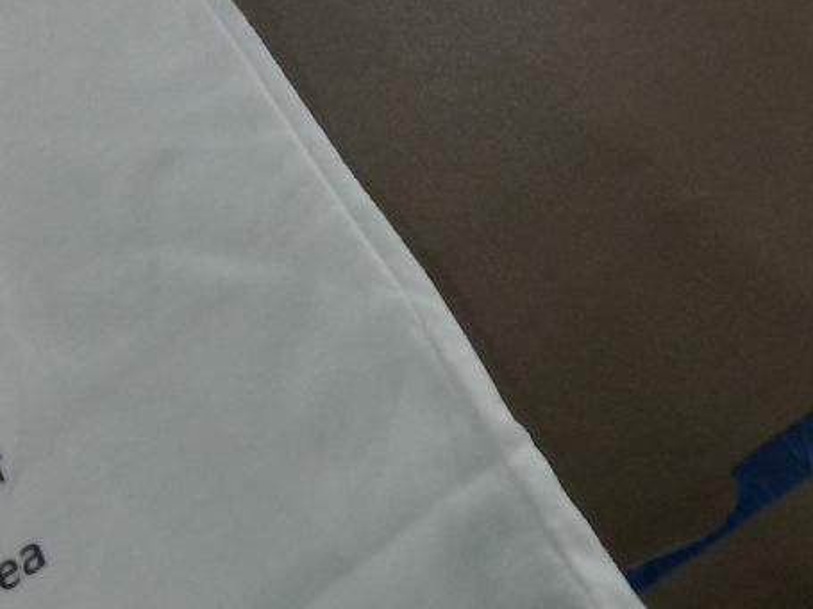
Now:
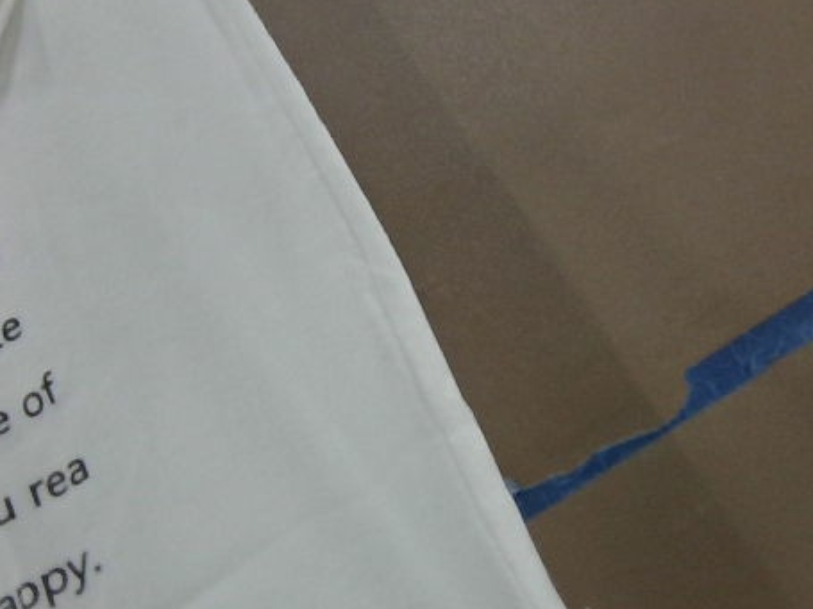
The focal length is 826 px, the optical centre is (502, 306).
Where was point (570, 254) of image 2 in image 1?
[590, 331]
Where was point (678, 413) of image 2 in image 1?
[726, 519]
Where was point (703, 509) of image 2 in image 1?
out of view
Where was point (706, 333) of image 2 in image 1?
[755, 421]
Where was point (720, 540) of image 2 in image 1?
out of view
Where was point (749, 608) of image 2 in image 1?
out of view
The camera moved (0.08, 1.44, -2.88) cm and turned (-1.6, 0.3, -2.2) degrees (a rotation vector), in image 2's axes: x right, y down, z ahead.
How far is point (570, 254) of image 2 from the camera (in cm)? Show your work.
In image 1: (590, 331)
Lens distortion: small
With the camera's turn undone = (590, 331) rotated by (1.6, -0.3, 2.2) degrees = (585, 311)
Disparity in y = 311 − 254 = 57 px
Pixels from centre = 311 − 306 = 5 px
Depth = (focal length × move down − pixels from centre × move ahead) ÷ disparity = (826 × 1.44 − 5 × (-2.88)) ÷ 57 = (1189.44 − (-14.4)) ÷ 57 = 1203.84 ÷ 57 = 21.1 cm
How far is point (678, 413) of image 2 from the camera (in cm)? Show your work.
In image 1: (726, 519)
Lens distortion: small
With the camera's turn undone = (726, 519) rotated by (1.6, -0.3, 2.2) degrees = (712, 503)
Disparity in y = 503 − 413 = 90 px
Pixels from centre = 503 − 306 = 197 px
Depth = (focal length × move down − pixels from centre × move ahead) ÷ disparity = (826 × 1.44 − 197 × (-2.88)) ÷ 90 = (1189.44 − (-567.36)) ÷ 90 = 1756.8 ÷ 90 = 19.5 cm
